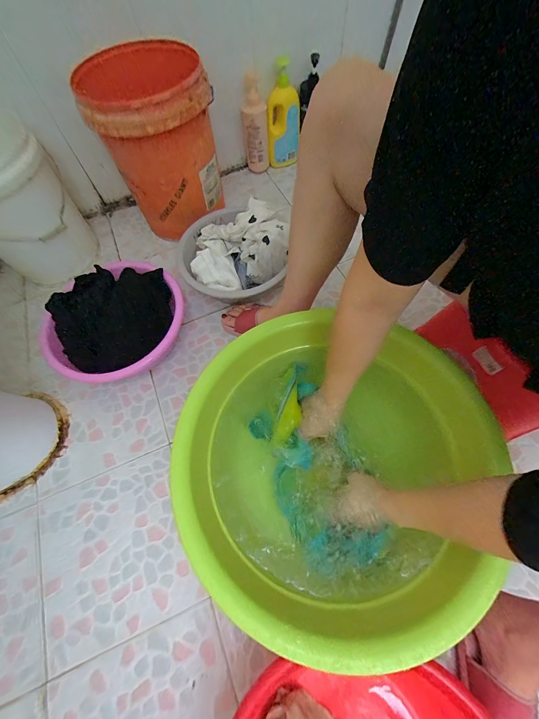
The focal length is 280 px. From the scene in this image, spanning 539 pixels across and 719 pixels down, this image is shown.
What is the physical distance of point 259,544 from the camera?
44.5 centimetres

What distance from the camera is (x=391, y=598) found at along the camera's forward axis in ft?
1.274

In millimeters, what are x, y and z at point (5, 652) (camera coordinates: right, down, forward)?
(-454, 503, 483)

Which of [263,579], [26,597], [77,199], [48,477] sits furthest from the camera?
[77,199]

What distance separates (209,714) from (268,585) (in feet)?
0.896

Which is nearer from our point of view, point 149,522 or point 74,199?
point 149,522

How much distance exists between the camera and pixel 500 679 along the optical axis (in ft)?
1.287

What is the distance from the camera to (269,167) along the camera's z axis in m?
1.019

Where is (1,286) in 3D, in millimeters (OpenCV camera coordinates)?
(-770, -208, 806)

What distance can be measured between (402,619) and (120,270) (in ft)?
2.755

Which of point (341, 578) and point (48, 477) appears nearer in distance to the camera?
point (341, 578)

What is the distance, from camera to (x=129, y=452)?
623 millimetres

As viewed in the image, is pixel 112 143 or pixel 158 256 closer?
pixel 112 143

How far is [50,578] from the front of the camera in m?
0.528

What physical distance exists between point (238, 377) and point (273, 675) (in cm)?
41.8

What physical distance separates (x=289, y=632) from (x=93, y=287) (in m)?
0.737

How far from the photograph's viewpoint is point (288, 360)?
58.0 centimetres

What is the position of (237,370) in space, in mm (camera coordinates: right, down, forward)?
(-59, 20, 515)

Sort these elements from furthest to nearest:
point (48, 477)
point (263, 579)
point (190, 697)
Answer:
point (48, 477) → point (190, 697) → point (263, 579)

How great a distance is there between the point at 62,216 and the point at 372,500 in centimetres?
93.2

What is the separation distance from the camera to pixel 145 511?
0.569 m

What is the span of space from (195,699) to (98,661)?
0.583 ft

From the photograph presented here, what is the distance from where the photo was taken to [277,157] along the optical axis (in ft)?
3.282
